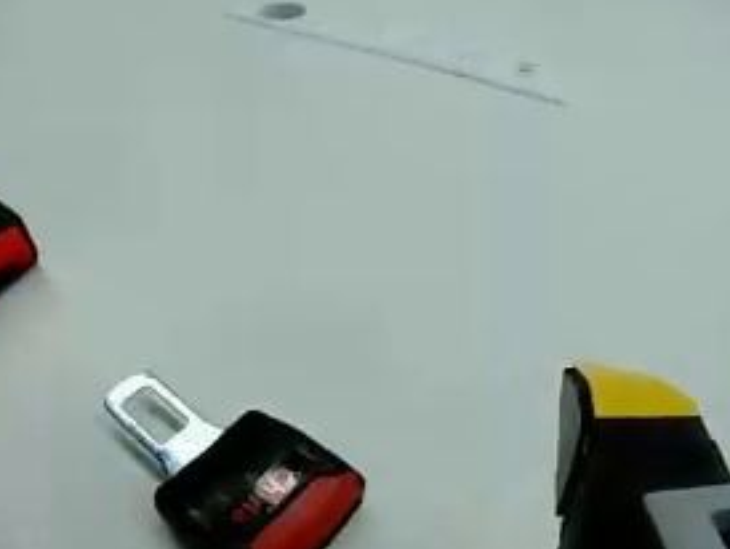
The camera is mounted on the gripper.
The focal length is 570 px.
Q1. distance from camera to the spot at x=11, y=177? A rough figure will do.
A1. around 274 mm

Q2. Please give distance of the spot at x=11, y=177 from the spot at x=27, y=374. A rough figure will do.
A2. around 144 mm

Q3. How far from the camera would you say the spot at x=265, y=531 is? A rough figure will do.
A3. around 147 mm

